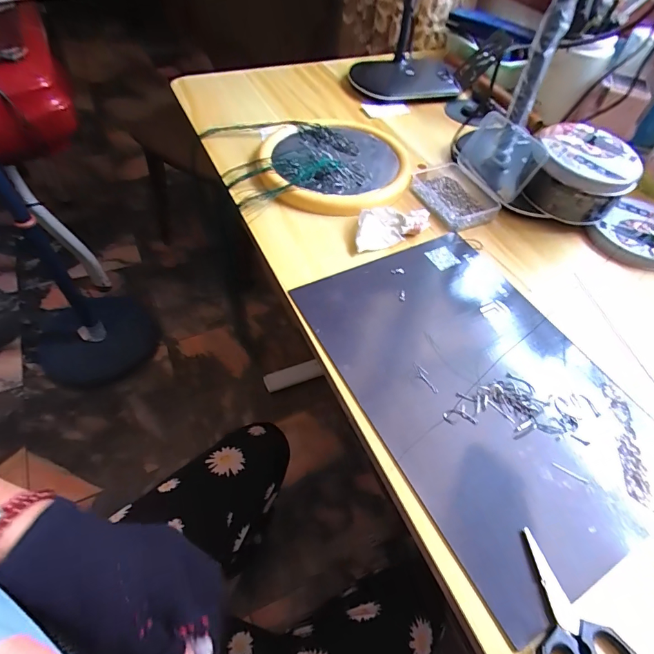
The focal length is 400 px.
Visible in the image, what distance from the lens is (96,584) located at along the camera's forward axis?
27.3 centimetres

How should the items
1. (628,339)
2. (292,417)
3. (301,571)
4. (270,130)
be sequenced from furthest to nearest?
(292,417) > (301,571) > (270,130) > (628,339)

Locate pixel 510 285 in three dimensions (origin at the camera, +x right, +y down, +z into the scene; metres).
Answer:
(0.184, -0.042, 0.395)

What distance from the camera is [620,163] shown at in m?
0.412

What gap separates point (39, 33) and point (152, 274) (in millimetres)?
721

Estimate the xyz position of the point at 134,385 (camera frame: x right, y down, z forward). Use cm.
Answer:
(-57.2, 17.4, 120.3)

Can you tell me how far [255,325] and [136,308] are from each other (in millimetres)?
375

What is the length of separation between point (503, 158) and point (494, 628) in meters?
0.466

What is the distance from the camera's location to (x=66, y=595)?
0.267m

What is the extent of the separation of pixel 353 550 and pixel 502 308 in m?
0.829

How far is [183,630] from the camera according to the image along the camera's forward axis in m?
0.284

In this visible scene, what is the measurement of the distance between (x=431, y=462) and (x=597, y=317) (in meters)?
0.232

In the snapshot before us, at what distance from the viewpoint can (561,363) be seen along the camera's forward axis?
13.22 inches

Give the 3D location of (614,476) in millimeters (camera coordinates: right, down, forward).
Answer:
(207, 108, 278)

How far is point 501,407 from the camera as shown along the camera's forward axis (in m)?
0.308

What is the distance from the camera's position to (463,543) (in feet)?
0.822

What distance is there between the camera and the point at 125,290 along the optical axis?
1457mm

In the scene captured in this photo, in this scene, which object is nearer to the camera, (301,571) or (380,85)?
(380,85)

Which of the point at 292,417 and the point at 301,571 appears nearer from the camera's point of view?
the point at 301,571

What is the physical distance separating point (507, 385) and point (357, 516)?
809 mm

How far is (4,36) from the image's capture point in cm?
76.2

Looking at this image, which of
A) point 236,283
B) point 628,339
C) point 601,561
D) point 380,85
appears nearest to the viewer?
point 601,561

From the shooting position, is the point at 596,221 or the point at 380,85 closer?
the point at 596,221
